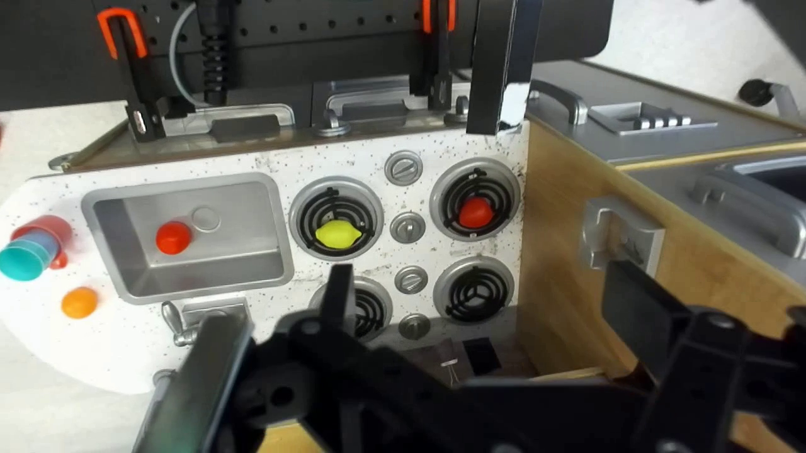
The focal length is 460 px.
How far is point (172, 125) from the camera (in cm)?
68.5
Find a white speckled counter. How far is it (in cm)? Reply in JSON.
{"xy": [45, 352], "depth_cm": 69.6}
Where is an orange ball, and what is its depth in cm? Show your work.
Position in the image: (79, 303)
Endpoints: (73, 289), (87, 316)
Apparent size = sqrt((87 - 73)^2 + (316 - 289)^2) = 30 px
True size: about 4.2 cm
Depth = focal length * true size / apparent size = 460 * 4.2 / 30 = 64.4 cm
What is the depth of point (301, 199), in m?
0.630
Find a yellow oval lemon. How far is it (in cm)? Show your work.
Position in the image: (338, 234)
Endpoints: (325, 223), (351, 247)
Apparent size = sqrt((351 - 325)^2 + (247 - 223)^2) = 35 px
True size: about 4.8 cm
Depth = focal length * true size / apparent size = 460 * 4.8 / 35 = 63.1 cm
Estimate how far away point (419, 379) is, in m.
0.088
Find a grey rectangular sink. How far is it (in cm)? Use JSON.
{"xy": [233, 230], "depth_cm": 72.0}
